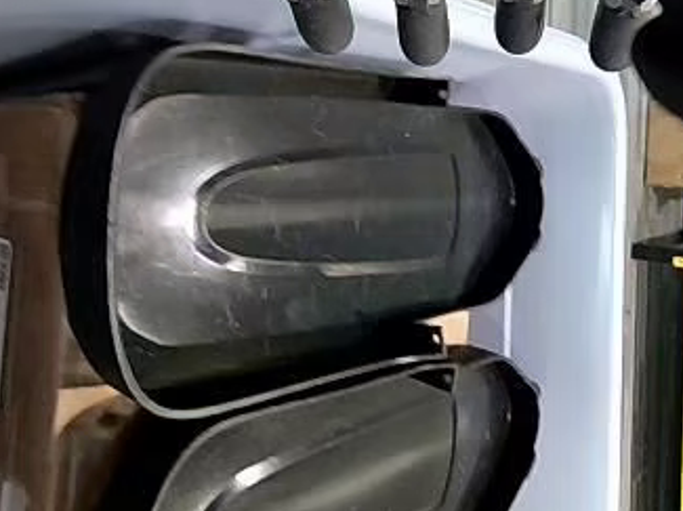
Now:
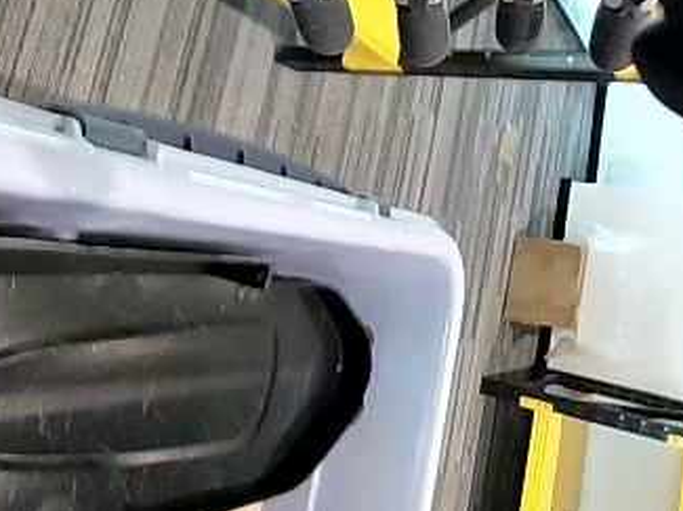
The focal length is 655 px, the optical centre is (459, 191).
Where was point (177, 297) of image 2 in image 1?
[366, 123]
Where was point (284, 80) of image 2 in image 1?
out of view
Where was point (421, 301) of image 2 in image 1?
[588, 126]
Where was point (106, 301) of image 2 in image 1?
[308, 124]
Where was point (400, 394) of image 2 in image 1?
[577, 218]
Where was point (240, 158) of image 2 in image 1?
out of view
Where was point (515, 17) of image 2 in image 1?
on the gripper
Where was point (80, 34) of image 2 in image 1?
out of view
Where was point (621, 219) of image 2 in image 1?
out of view
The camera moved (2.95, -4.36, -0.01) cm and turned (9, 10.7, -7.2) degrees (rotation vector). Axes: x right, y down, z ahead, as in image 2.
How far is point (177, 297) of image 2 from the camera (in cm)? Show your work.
Match in image 1: (366, 123)
Lens distortion: small
Corrected for the turn = (366, 123) rotated by (-9, -10.7, 7.2) degrees = (240, 206)
Disparity in y = 206 - 297 = -91 px
Pixels from centre = 206 - 191 = 15 px
Depth = (focal length · move down - pixels from centre · move ahead) / disparity = (655 · (-4.36) - 15 · (-0.01)) / (-91) = (-2855.8 - (-0.15)) / (-91) = -2855.65 / (-91) = 31.4 cm
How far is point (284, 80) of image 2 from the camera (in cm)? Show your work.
Match in image 1: out of view, so can't triangulate
Estimated depth ≈ 93.0 cm
